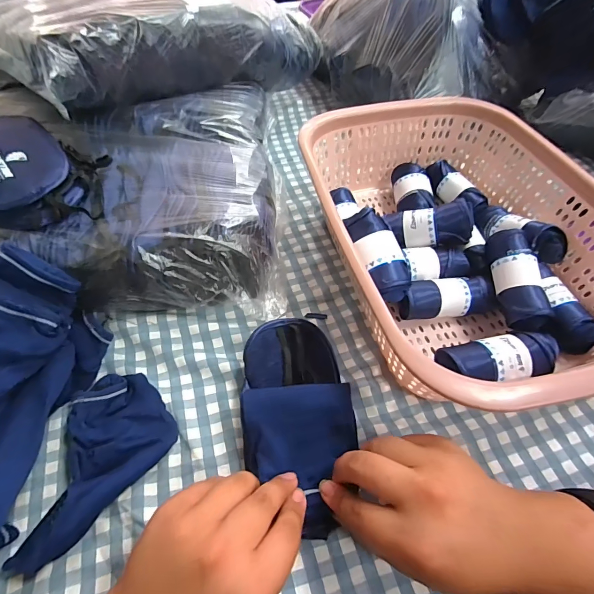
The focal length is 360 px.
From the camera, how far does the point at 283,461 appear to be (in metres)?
0.271

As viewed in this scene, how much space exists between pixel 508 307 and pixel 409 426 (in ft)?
0.493

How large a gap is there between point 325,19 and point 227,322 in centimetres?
58.3

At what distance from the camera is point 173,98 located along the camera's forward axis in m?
0.458

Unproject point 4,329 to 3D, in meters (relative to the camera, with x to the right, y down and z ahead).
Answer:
(-0.242, 0.027, 0.294)

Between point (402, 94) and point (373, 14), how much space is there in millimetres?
160

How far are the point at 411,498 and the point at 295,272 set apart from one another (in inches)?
10.56

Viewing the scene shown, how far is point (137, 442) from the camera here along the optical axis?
0.292 m

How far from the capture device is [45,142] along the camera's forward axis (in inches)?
13.70

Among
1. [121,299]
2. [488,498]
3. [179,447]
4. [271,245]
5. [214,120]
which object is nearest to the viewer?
[488,498]

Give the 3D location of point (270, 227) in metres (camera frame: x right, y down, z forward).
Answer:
(-0.028, -0.074, 0.380)

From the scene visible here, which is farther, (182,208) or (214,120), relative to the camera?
(214,120)

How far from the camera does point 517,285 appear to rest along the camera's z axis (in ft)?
1.123

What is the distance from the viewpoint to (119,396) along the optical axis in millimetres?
321

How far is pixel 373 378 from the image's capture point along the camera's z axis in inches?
13.26

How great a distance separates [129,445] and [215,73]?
18.65 inches

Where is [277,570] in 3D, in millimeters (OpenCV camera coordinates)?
(-11, 149, 194)

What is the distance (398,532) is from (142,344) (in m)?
0.277

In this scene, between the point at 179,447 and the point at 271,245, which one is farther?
the point at 271,245

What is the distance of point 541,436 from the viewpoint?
31.6cm

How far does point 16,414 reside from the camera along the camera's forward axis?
0.276 metres

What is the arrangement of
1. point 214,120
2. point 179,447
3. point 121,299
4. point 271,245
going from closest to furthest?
1. point 179,447
2. point 121,299
3. point 271,245
4. point 214,120

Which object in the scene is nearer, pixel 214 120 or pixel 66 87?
pixel 66 87
